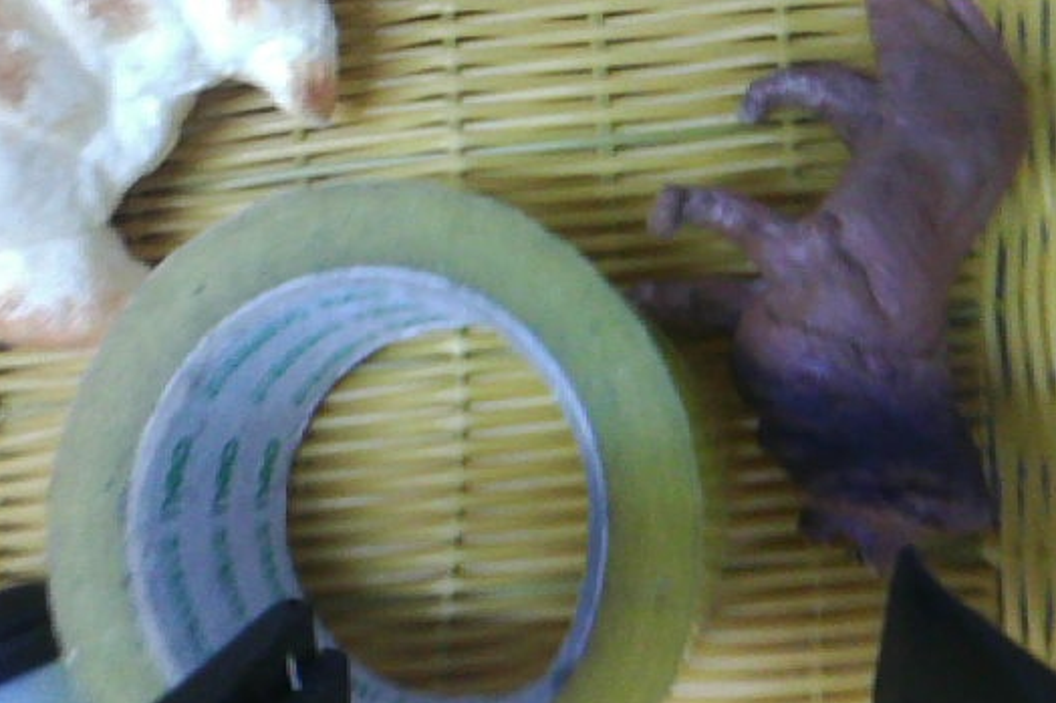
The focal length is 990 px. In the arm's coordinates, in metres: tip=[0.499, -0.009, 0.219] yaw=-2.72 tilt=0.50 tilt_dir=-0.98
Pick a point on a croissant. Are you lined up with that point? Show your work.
Croissant: at (89, 39)
Going straight down, the gripper lands at: (630, 634)
Error right in the image ~ -0.096 m
Error up in the image ~ 0.104 m
Image right, in the arm's axes = (cos(yaw), sin(yaw)) = (cos(-2.72), sin(-2.72)) = (-0.912, -0.409)
Image up, in the arm's axes = (-sin(yaw), cos(yaw)) = (0.409, -0.912)
Move = error right * image right + error up * image up = -0.096 * (-0.912, -0.409) + 0.104 * (0.409, -0.912) = (0.130, -0.056) m
Goal = tip + move = (0.499, -0.009) + (0.130, -0.056) = (0.629, -0.065) m
Length of the move = sqrt(0.130**2 + (-0.056)**2) = 0.142 m
Lined up (within 0.02 m)? 0.142 >= 0.02, so no
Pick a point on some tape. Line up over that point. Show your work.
Tape: at (210, 377)
Going straight down, the gripper lands at: (630, 634)
Error right in the image ~ -0.071 m
Error up in the image ~ 0.043 m
Image right, in the arm's axes = (cos(yaw), sin(yaw)) = (cos(-2.72), sin(-2.72)) = (-0.912, -0.409)
Image up, in the arm's axes = (-sin(yaw), cos(yaw)) = (0.409, -0.912)
Move = error right * image right + error up * image up = -0.071 * (-0.912, -0.409) + 0.043 * (0.409, -0.912) = (0.082, -0.010) m
Goal = tip + move = (0.499, -0.009) + (0.082, -0.010) = (0.581, -0.019) m
Length of the move = sqrt(0.082**2 + (-0.010)**2) = 0.083 m
Lined up before the move (within 0.02 m)? 0.083 >= 0.02, so no
